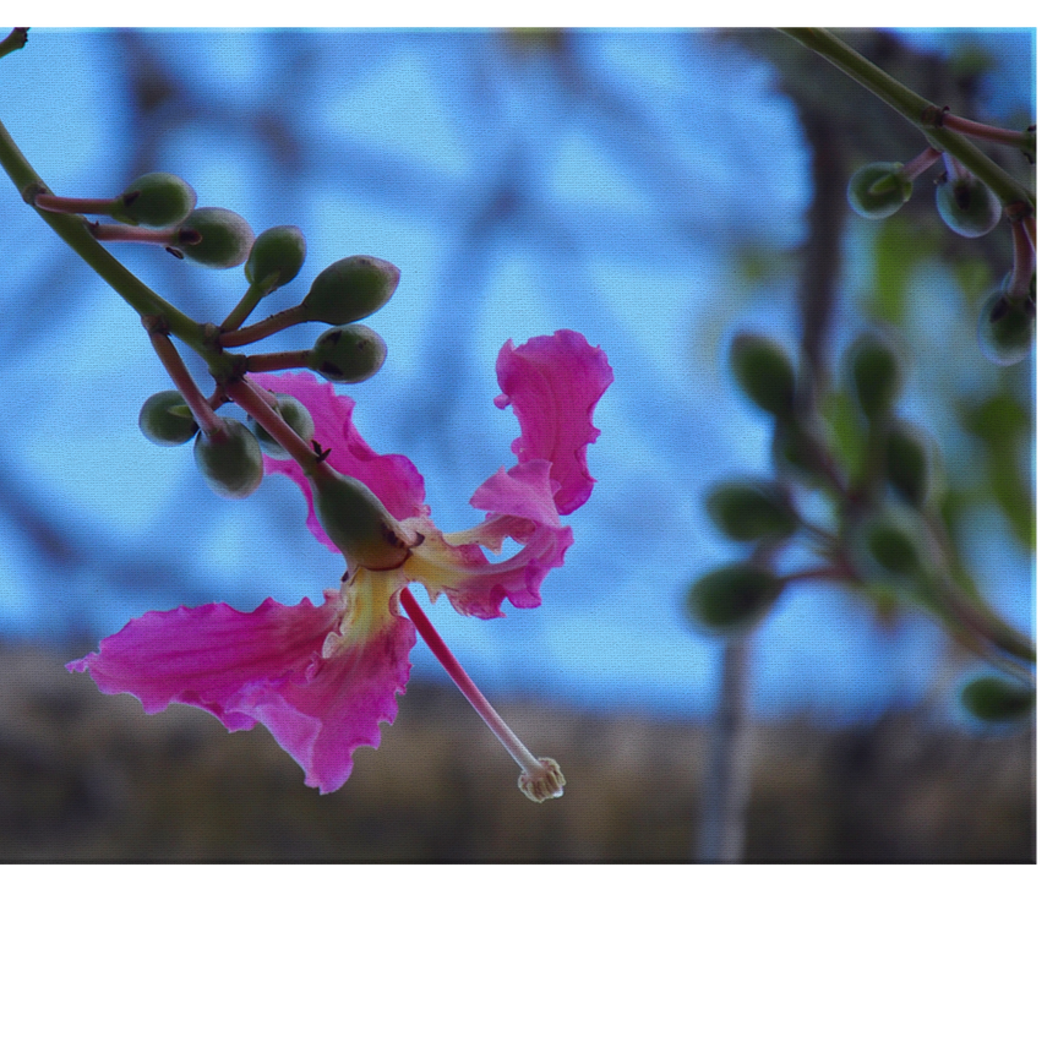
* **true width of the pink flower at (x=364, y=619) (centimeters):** 12.6
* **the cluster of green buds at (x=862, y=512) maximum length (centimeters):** 11.0
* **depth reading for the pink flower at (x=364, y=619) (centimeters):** 44.7
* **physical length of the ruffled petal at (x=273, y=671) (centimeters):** 7.3
